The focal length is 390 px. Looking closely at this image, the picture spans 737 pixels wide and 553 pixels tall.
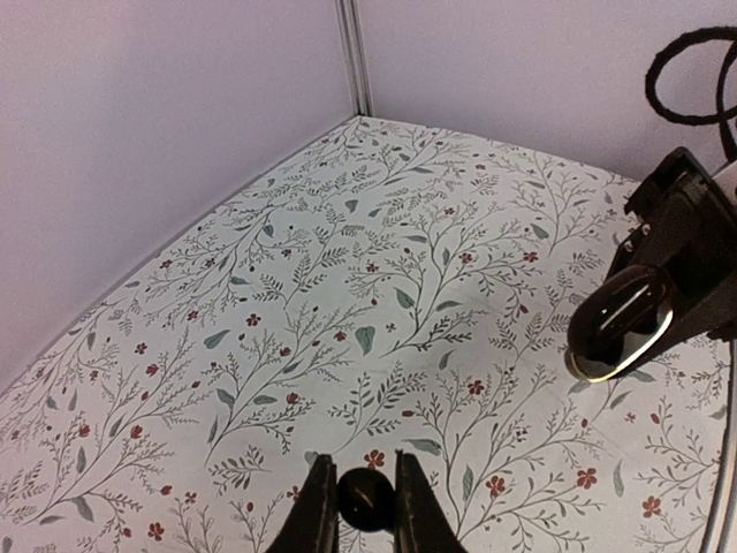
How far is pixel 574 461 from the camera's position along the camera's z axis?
25.3 centimetres

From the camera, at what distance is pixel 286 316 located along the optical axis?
40.5 cm

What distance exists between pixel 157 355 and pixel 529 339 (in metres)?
0.386

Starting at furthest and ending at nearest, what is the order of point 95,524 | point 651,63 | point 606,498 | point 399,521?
point 651,63 → point 95,524 → point 606,498 → point 399,521

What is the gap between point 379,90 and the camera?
2.550 feet

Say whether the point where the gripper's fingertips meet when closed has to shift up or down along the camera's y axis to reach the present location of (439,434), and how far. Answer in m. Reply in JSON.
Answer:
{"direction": "down", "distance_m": 0.079}

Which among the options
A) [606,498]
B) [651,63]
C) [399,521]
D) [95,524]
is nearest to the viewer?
[399,521]

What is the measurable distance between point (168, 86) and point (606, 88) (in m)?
0.664

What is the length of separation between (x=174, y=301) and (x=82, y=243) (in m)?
0.170

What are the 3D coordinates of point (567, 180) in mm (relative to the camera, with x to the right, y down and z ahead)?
(300, -135, 522)

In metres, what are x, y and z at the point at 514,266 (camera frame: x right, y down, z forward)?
(0.164, -0.005, 0.412)

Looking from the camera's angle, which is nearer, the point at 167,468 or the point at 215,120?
the point at 167,468

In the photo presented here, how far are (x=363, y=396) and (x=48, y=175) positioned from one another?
1.512 feet

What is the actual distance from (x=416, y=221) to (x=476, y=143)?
244mm

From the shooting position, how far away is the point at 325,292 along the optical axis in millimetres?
423

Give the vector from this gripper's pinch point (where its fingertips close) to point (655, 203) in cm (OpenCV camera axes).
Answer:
(15.3, -8.7, 7.3)

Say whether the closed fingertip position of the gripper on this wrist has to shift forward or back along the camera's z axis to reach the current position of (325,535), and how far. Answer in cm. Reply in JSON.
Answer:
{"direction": "back", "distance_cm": 3.3}

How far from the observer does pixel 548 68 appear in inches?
21.23

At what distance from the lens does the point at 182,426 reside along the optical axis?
12.60 inches

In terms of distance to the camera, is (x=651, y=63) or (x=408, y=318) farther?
(x=651, y=63)

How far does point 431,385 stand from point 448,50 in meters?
0.591

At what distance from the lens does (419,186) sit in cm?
55.0

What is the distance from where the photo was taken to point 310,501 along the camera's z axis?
0.071m

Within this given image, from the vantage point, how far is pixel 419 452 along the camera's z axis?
0.930 ft

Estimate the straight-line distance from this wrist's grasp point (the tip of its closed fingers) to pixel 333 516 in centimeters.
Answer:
2.7

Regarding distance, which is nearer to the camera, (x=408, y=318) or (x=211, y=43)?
(x=408, y=318)

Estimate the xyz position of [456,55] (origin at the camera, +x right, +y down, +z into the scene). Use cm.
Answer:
(16.6, -38.9, 62.6)
